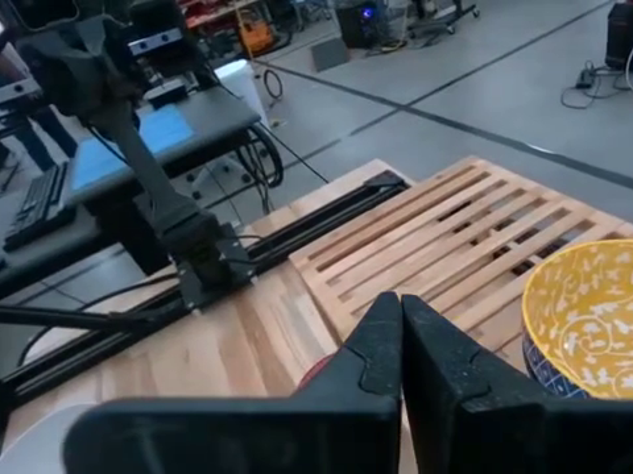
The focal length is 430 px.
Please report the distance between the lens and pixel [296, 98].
Approximately 434 centimetres.
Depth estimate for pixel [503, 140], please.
Roughly 243 centimetres.
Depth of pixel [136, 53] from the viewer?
Somewhere near 40 centimetres.
